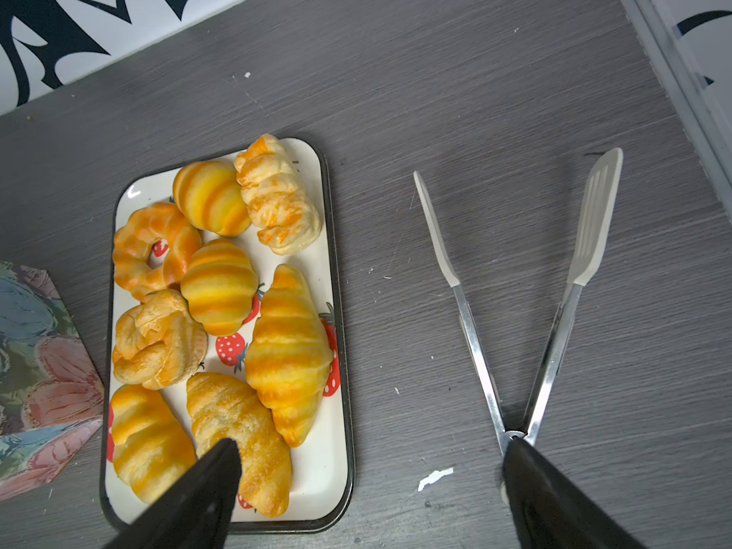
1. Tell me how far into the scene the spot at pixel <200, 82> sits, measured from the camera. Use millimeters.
407mm.
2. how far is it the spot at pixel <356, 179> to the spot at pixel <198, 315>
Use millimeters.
201mm.
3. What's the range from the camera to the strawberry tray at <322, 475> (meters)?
0.276m.
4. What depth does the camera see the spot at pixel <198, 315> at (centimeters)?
30.1cm.
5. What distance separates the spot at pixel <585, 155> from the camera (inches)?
10.7in.
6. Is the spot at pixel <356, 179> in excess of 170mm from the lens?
Yes.
